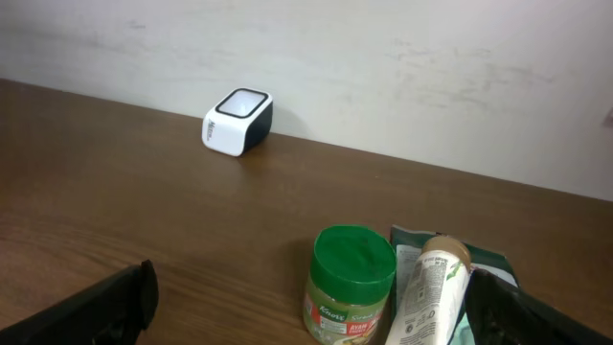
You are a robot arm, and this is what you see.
the green-lidded jar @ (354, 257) side relative to gripper (left/right) - right
the green-lidded jar forward offset from the jaw tips along the approach axis - 11.6 cm
